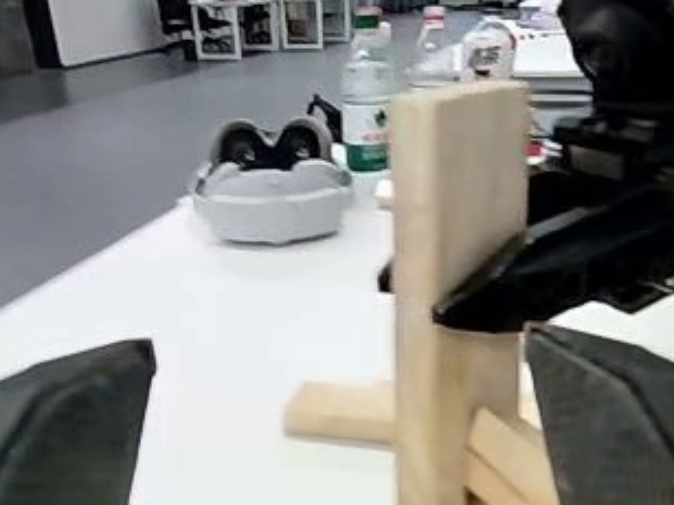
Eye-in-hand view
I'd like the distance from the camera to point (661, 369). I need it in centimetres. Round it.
8
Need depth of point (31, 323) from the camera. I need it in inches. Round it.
25
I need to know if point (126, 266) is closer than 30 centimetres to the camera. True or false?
False
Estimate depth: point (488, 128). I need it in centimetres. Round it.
20
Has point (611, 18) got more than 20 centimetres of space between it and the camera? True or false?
True
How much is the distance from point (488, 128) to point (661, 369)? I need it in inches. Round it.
5
